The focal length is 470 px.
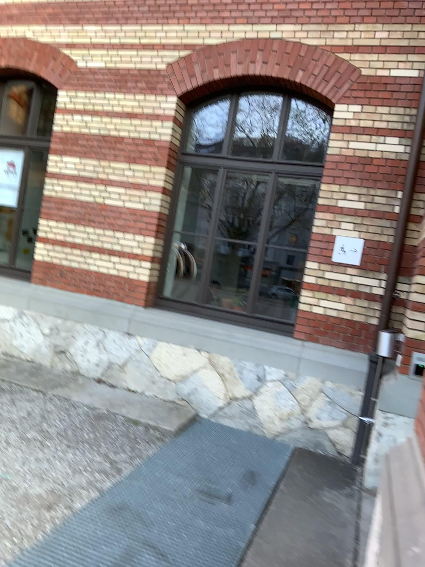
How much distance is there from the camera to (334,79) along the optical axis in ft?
15.2

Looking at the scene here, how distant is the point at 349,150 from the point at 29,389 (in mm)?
3934

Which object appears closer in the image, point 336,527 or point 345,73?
point 336,527

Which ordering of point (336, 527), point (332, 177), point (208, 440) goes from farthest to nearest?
point (332, 177), point (208, 440), point (336, 527)

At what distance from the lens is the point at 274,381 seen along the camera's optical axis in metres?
4.63

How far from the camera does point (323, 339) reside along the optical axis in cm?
461

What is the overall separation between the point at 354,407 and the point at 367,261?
1375 millimetres

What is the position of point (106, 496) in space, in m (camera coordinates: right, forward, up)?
(-0.69, 3.08, -1.43)

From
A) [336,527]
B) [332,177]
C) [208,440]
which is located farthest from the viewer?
[332,177]

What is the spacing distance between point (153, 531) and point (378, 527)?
1.42m

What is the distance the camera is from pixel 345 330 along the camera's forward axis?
4.53m

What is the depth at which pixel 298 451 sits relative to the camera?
4336 mm

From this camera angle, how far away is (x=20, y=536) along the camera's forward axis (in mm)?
2574

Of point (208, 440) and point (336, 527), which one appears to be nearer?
point (336, 527)

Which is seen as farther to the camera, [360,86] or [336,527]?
[360,86]

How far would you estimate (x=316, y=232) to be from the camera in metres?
4.64

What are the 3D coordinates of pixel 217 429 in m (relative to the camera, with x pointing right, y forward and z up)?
(0.05, 4.64, -1.50)

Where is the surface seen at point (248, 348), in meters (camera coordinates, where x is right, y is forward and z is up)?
(0.36, 4.74, -0.71)

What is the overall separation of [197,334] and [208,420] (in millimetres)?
888

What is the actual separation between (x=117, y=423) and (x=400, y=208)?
327 cm

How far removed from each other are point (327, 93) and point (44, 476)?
4193 mm

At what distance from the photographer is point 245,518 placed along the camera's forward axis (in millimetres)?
3072

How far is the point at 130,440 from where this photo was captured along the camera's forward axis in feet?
13.1
